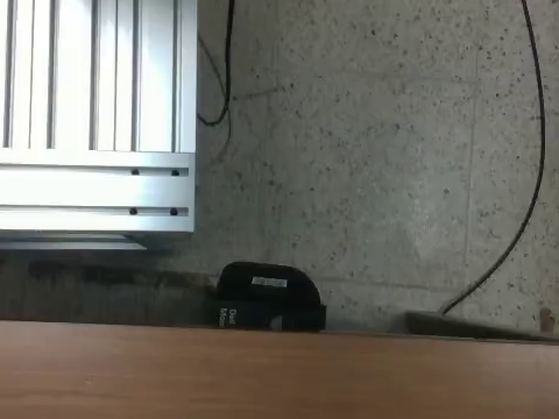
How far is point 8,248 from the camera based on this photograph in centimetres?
117.1

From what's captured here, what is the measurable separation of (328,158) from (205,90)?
0.260 metres

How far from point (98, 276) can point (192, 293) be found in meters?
0.168

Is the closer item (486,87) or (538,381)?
(538,381)

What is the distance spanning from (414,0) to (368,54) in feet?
0.459

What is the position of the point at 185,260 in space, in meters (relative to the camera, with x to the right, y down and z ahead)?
(-0.168, 0.091, 1.271)

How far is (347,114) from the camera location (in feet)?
4.360

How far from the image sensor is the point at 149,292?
1.259 metres

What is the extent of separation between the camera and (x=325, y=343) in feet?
1.949

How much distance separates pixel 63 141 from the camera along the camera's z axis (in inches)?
20.24

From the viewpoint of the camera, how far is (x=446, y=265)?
1.337 metres

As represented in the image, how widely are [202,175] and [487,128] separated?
21.68 inches

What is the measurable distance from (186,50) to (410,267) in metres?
0.880

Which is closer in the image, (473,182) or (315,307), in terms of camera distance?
(315,307)

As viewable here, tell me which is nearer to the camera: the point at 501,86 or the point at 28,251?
the point at 28,251

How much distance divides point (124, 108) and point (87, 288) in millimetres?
783

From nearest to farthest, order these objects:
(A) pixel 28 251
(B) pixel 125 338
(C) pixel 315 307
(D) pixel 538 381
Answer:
(B) pixel 125 338
(D) pixel 538 381
(C) pixel 315 307
(A) pixel 28 251

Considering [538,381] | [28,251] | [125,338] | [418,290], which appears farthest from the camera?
[418,290]

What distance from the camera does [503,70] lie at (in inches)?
54.53

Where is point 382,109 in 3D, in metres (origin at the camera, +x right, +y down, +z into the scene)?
(0.194, -0.187, 1.340)

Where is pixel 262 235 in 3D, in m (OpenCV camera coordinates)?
(-0.031, 0.048, 1.293)

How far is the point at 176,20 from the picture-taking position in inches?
21.25

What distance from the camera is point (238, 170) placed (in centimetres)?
129.3
